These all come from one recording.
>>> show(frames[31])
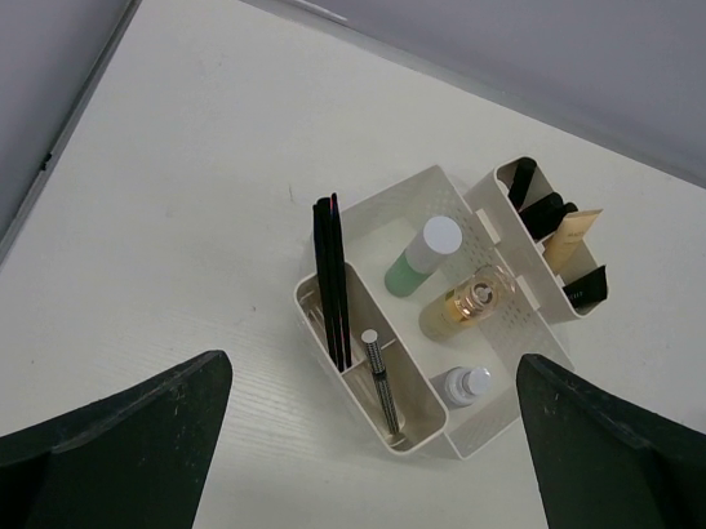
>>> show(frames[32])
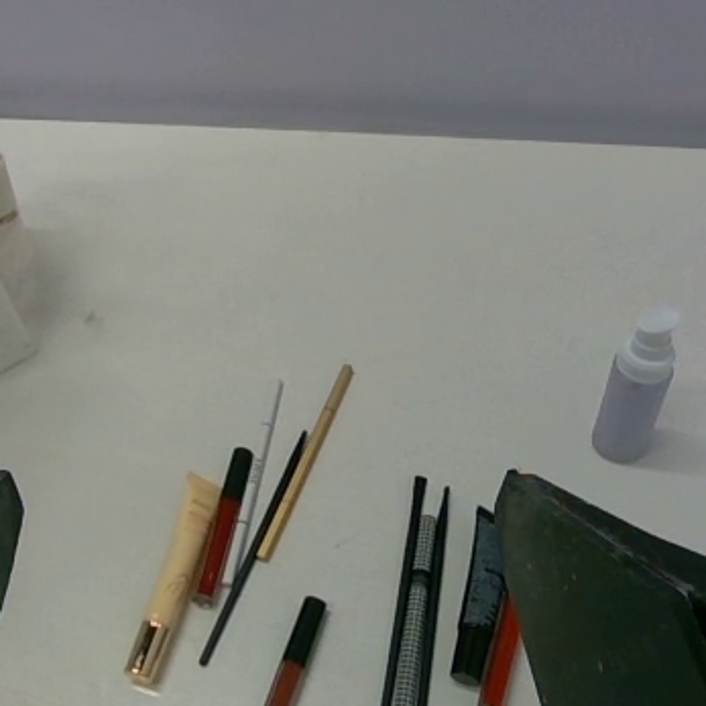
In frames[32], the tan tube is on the left.
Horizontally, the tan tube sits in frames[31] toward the right.
